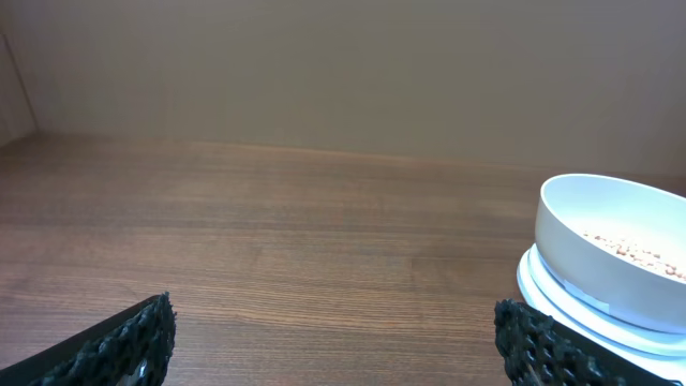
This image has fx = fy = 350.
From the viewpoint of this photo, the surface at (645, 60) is 21.2 inches away.
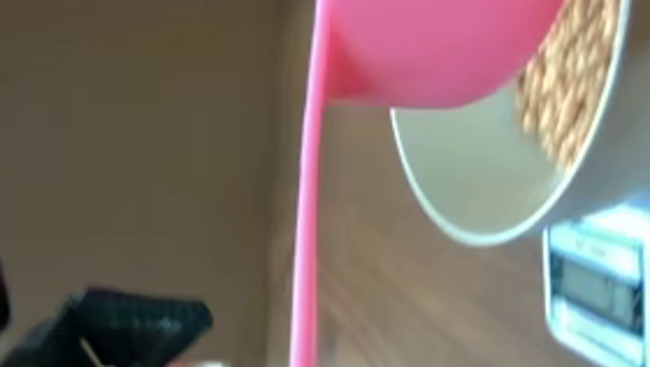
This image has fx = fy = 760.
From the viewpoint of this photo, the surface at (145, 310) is 16.3 inches away.
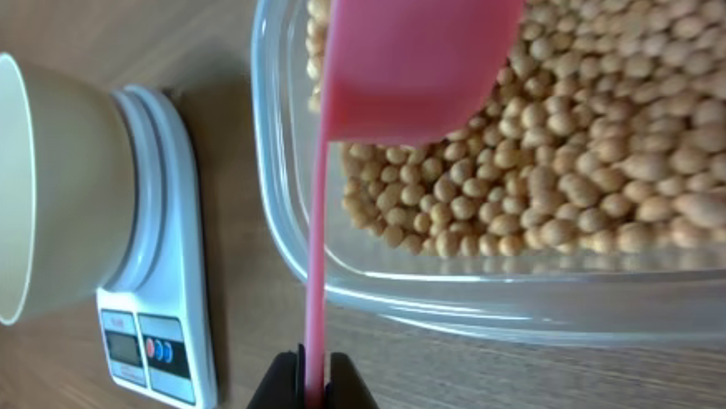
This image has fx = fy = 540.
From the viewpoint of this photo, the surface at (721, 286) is 3.5 inches away.
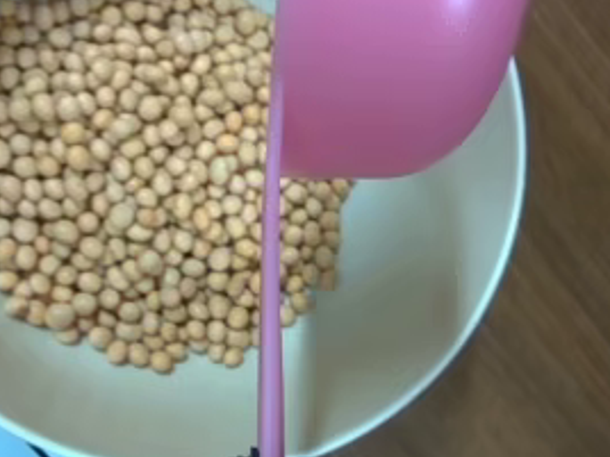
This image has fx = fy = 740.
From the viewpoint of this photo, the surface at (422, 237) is 8.6 inches away.
